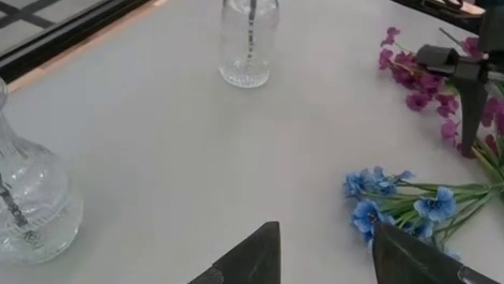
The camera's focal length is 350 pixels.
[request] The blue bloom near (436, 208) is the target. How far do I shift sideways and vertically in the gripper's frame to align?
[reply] right 11.8 centimetres, down 7.8 centimetres
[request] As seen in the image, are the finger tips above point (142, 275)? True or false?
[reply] true
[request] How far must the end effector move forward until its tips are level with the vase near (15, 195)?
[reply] 8.8 centimetres
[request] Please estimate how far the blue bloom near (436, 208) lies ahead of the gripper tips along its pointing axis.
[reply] 19.3 centimetres
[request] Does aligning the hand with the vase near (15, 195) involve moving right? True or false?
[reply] false
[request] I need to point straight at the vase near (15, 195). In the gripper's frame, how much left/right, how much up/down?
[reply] left 17.4 centimetres, down 2.2 centimetres
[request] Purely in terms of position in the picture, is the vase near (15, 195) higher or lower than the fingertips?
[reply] higher
